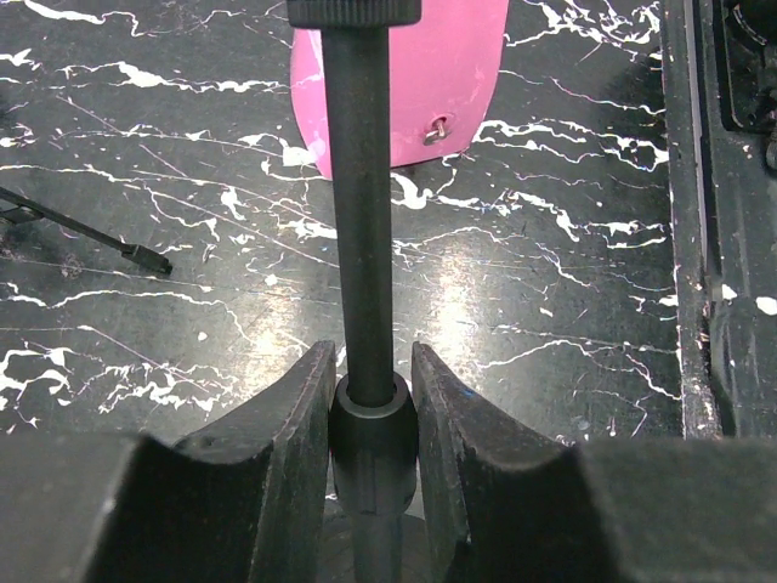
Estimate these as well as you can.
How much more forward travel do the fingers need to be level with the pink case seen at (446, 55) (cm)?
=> Approx. 17.1 centimetres
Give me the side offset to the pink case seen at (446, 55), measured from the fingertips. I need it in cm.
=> Right by 3.6 centimetres
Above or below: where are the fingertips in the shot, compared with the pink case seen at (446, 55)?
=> Below
